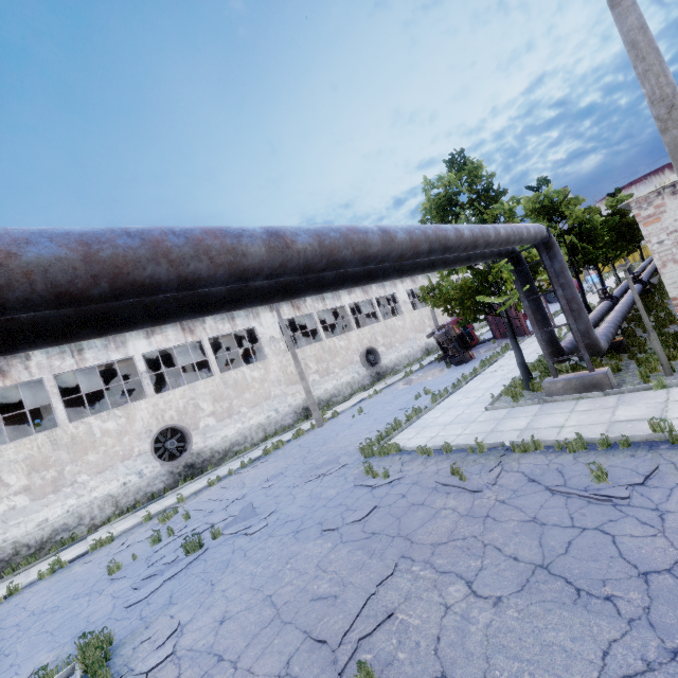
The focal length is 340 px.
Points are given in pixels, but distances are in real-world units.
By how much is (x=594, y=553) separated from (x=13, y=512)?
69.8 feet

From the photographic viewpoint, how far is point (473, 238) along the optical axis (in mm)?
6648

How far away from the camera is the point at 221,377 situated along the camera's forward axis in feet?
74.2

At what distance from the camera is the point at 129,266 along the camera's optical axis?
8.30ft

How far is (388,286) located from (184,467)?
85.5 feet

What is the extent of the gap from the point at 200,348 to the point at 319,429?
74.7 ft

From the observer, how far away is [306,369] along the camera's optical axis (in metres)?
27.1

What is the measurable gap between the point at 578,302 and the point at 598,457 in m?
5.49

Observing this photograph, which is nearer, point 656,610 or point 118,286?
point 118,286

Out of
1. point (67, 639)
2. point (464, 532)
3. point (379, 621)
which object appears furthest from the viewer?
point (67, 639)

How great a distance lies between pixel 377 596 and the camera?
537cm

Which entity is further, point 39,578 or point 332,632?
point 39,578

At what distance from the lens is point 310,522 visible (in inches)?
345

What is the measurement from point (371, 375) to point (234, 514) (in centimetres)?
2134

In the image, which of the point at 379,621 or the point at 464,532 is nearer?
the point at 379,621

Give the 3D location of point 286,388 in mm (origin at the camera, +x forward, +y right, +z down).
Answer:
(25500, -3945, 3705)

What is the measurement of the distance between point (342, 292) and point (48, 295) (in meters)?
30.3

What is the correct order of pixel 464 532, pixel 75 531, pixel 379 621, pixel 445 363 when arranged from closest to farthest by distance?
pixel 379 621, pixel 464 532, pixel 75 531, pixel 445 363

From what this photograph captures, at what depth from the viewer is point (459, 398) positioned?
15.3 m

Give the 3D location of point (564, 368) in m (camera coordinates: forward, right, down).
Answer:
(13.13, 8.72, 1.13)

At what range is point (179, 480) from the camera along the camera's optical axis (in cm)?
1941

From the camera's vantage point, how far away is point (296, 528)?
8.79 m

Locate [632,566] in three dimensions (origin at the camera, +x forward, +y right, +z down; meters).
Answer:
(4.26, 3.69, 2.85)
